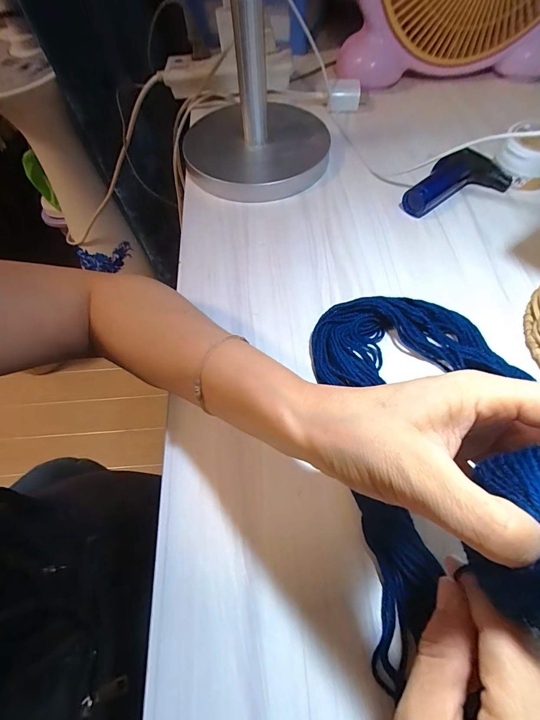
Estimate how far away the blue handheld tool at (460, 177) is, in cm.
36.5
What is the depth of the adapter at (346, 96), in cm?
46.6
